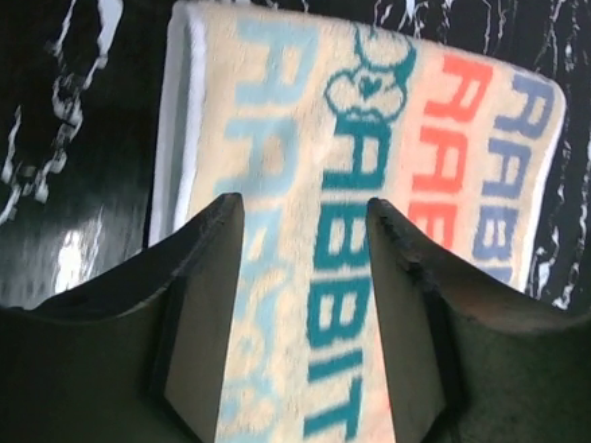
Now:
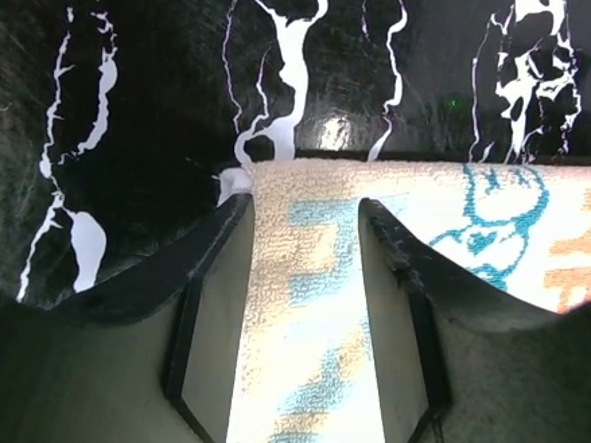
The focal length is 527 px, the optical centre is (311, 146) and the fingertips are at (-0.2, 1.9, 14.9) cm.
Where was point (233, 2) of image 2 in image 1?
out of view
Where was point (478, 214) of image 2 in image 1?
[365, 56]
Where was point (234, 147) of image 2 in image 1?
out of view
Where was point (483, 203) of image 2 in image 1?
[368, 46]
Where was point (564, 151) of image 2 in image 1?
[446, 26]
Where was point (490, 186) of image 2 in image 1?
[371, 34]
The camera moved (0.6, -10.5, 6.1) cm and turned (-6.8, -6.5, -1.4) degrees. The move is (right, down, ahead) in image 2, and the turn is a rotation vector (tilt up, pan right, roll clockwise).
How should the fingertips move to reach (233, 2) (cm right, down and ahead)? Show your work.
Match in image 1: out of view, so can't triangulate
Depth ≈ 14.2 cm
Right of the camera = (x − centre x) × depth / focal length = (233 − 311) × 14.2 / 527 = -2.1 cm
Down from the camera = (y − centre y) × depth / focal length = (2 − 146) × 14.2 / 527 = -3.9 cm
Offset = (right, down, depth) − fingertips = (-2.1, -3.9, 14.2) − (-0.2, 1.9, 14.9) = (-1.9, -5.8, -0.7) cm
Between the fingers? no
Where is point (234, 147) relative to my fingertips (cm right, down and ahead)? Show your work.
Match in image 1: out of view, so can't triangulate
Depth ≈ 15.2 cm
Right of the camera = (x − centre x) × depth / focal length = (234 − 311) × 15.2 / 527 = -2.2 cm
Down from the camera = (y − centre y) × depth / focal length = (147 − 146) × 15.2 / 527 = 0.0 cm
Offset = (right, down, depth) − fingertips = (-2.2, 0.0, 15.2) − (-0.2, 1.9, 14.9) = (-2.0, -1.9, 0.3) cm
Between the fingers? no
